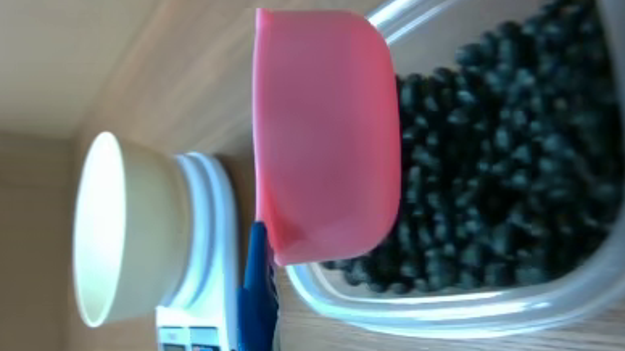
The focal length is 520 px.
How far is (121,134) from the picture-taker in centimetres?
78.7

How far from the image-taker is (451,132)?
198 millimetres

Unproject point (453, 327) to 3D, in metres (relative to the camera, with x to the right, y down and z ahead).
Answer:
(0.044, 0.048, 0.168)

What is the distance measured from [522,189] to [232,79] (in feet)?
1.143

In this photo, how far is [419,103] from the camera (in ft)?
0.699

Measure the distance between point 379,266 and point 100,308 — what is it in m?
0.333

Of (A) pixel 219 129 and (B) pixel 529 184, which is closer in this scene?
(B) pixel 529 184

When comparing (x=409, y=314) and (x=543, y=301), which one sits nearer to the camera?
(x=543, y=301)

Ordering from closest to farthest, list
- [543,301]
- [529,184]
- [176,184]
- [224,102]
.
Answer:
[543,301]
[529,184]
[176,184]
[224,102]

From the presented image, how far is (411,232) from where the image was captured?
20.4 cm

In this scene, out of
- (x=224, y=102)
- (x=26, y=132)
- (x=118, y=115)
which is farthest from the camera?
(x=26, y=132)

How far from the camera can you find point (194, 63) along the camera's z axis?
0.561m

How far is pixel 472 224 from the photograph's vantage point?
0.613 feet

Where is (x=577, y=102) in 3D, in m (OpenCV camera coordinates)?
(0.081, -0.022, 0.167)

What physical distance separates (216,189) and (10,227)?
85.9 centimetres

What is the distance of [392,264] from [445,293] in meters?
0.024

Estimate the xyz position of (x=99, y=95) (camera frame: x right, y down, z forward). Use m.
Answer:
(-0.395, -0.148, 0.941)

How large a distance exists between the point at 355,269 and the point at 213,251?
21.7 cm

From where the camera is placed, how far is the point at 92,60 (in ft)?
2.716

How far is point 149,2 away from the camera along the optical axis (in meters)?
0.689

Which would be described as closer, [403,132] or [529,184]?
[529,184]

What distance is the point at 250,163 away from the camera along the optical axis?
43.3cm

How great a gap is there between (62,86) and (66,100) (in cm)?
6.8
